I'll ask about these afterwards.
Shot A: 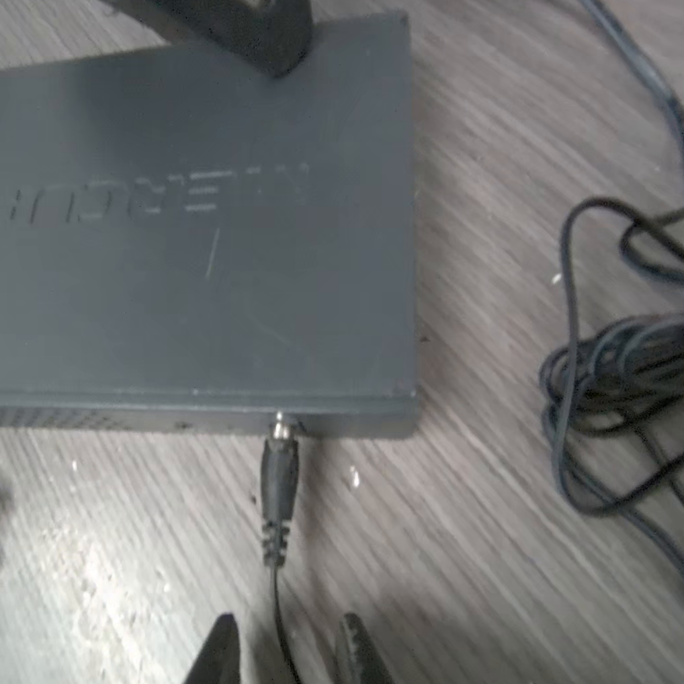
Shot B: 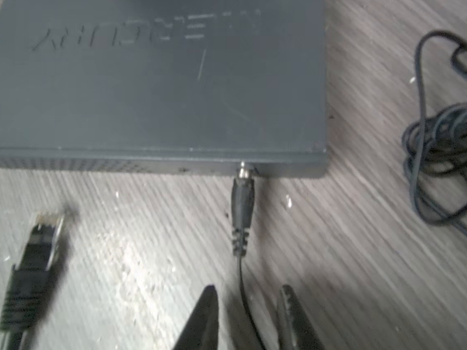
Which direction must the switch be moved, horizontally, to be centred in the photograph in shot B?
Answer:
Right.
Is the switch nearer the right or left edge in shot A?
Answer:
Left.
